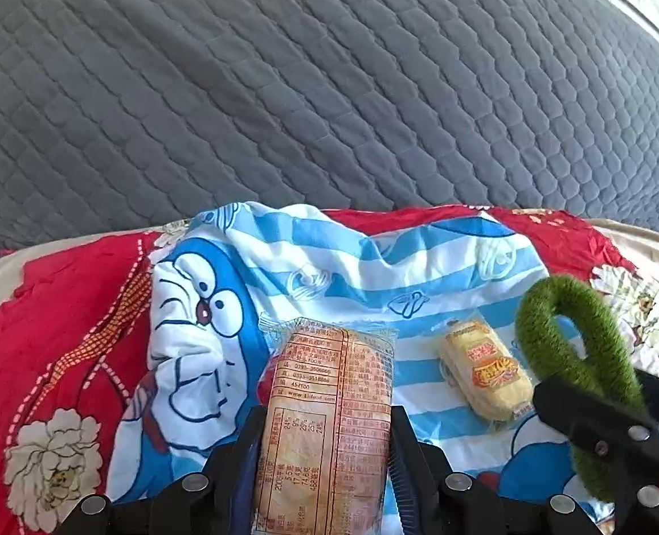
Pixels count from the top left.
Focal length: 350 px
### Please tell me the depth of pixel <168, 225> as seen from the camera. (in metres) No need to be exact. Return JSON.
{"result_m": 0.42}

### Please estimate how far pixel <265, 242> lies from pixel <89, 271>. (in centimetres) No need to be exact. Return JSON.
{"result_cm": 22}

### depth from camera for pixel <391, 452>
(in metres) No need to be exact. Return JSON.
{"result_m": 0.09}

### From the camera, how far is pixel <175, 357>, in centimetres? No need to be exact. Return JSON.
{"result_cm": 18}

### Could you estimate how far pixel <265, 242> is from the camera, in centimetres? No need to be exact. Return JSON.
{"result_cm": 24}

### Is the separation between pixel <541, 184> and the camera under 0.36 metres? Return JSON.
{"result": false}

